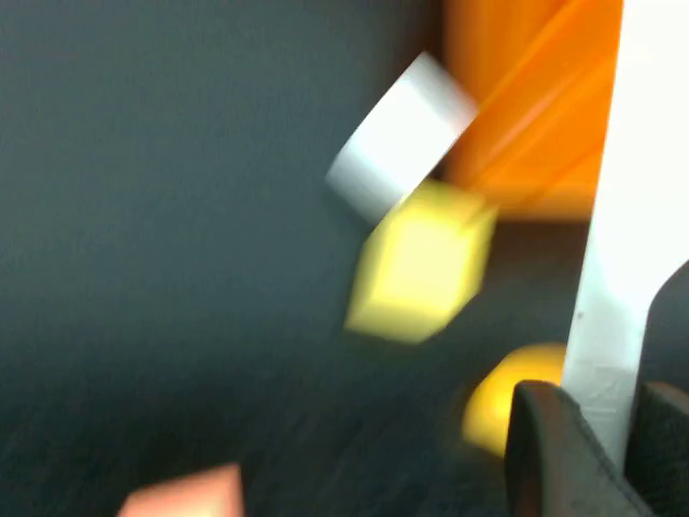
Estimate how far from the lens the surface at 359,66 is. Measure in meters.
0.38 m

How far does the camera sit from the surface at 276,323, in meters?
0.32 m

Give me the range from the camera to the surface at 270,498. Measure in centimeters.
29 cm

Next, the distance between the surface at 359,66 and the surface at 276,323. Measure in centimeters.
16 cm

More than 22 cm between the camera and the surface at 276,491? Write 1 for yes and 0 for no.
1

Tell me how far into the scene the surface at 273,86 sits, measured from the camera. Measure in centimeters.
36 cm

